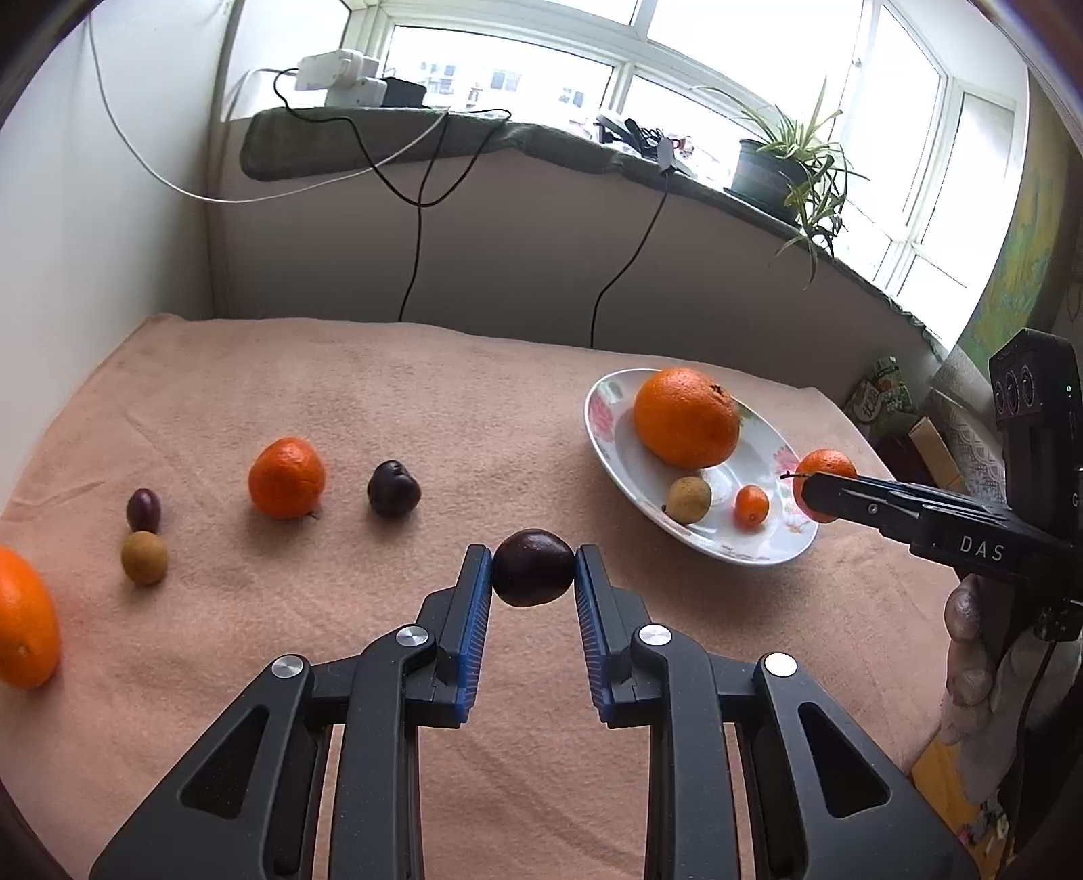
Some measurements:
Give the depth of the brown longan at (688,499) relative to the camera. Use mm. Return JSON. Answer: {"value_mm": 223}
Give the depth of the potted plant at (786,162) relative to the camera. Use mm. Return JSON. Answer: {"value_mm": 389}
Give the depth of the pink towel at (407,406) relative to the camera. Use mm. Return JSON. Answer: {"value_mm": 255}
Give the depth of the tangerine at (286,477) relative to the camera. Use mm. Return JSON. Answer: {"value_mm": 163}
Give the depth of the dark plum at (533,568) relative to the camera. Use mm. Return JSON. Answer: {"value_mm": 107}
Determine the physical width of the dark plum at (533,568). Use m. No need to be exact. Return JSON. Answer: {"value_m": 0.02}
